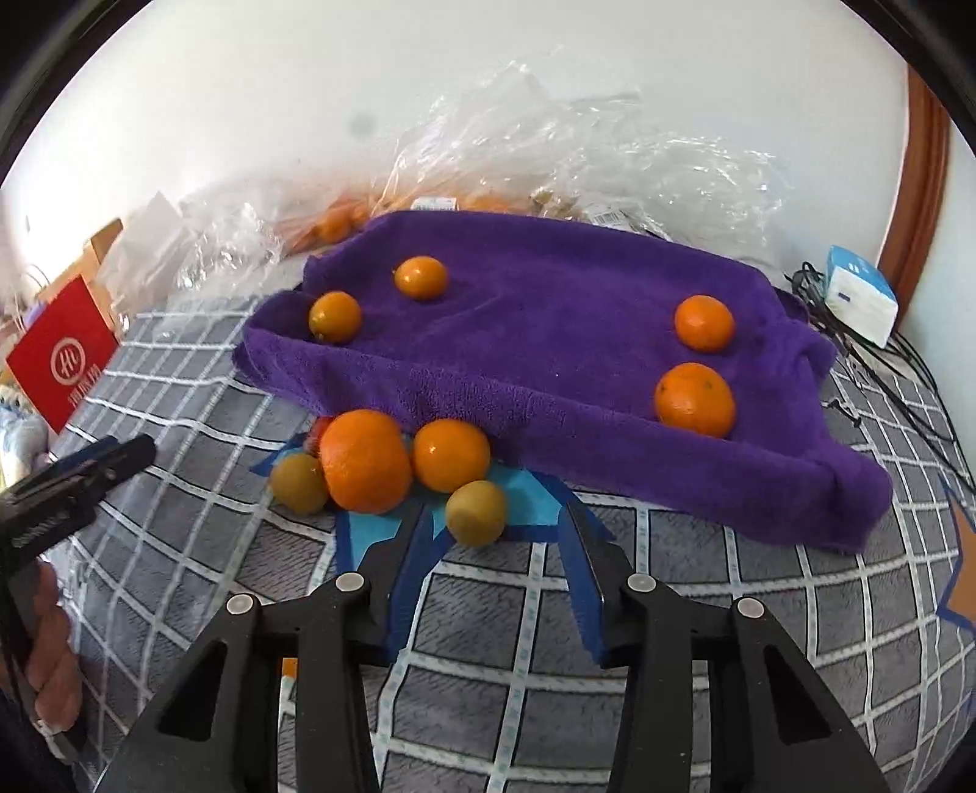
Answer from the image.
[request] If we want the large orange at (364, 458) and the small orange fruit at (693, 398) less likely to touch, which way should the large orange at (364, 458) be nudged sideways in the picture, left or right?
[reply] left
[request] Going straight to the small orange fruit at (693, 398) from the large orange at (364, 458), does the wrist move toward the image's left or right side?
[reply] right
